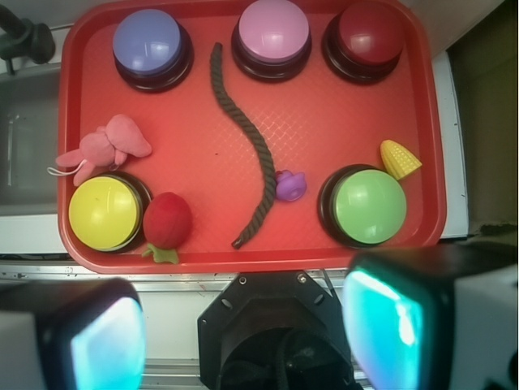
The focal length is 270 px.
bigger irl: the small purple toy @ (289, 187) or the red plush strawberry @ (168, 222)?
the red plush strawberry

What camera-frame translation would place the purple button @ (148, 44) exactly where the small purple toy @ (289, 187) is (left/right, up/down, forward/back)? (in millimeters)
137mm to the right, then 138mm down, then 10mm forward

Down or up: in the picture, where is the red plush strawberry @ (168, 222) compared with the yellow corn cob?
down

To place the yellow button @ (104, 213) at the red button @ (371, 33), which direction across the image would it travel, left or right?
right

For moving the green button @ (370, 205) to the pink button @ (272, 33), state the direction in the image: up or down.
up

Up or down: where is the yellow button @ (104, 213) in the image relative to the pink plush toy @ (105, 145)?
down

